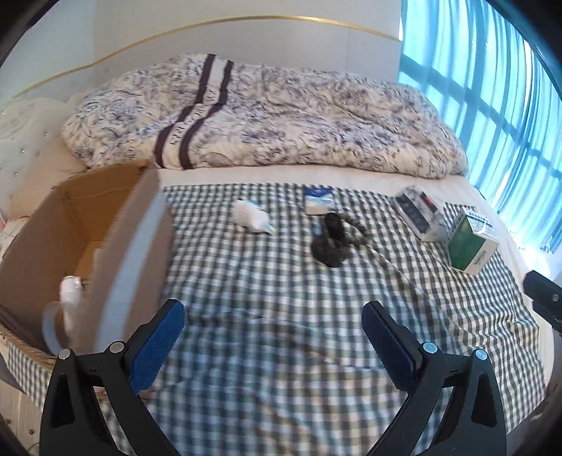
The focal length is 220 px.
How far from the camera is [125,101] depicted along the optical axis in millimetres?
539

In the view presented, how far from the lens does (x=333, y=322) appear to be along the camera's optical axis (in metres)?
0.234

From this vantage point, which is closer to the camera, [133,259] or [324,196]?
[133,259]

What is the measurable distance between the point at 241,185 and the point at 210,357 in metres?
0.330

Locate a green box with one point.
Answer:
(472, 244)

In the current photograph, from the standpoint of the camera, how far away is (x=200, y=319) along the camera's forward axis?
23.4cm

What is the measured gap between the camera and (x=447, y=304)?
0.231m

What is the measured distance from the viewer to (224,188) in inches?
16.74

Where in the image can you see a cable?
[330, 242]

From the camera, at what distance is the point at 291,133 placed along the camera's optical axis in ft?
1.584

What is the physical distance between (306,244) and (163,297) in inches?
8.55

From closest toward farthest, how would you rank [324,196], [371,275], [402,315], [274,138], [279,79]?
[402,315], [371,275], [324,196], [274,138], [279,79]

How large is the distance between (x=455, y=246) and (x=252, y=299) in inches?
13.55

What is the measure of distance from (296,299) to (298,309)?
14 mm

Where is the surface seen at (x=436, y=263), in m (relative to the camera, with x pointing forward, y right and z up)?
(0.279, 0.268, -0.037)

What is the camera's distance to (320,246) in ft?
0.978

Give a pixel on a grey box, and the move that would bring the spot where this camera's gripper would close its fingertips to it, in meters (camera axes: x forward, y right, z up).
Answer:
[420,212], offset (0.206, 0.278, 0.087)

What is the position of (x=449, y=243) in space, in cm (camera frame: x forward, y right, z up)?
(30.1, 32.5, -0.6)

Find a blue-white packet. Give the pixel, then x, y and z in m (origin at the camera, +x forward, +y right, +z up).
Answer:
(318,200), at (0.356, 0.078, 0.068)

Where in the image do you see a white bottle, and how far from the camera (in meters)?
(251, 216), 0.319 meters

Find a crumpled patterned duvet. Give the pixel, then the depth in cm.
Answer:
[263,116], 60.4 cm

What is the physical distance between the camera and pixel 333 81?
62.1 cm

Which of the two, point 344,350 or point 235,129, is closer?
point 344,350
